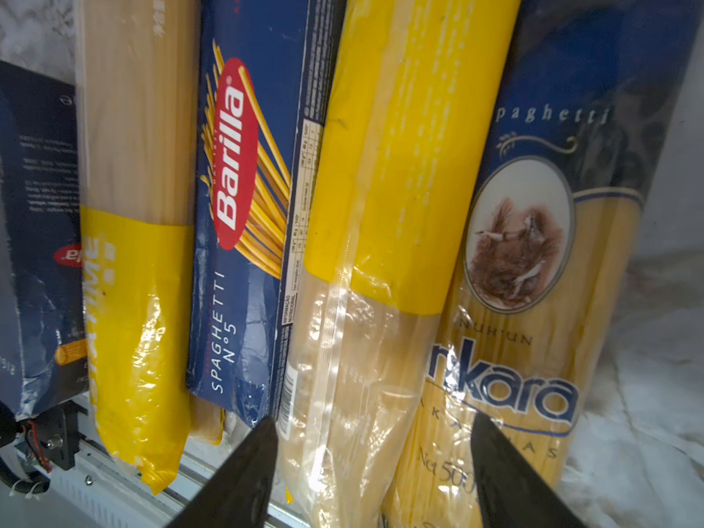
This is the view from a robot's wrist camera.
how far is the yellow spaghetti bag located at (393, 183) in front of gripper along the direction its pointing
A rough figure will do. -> 0.05 m.
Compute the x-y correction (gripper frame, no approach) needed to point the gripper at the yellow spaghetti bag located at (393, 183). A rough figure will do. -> Right by 0.01 m, up by 0.06 m.
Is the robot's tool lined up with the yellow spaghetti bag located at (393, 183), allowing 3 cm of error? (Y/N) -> N.
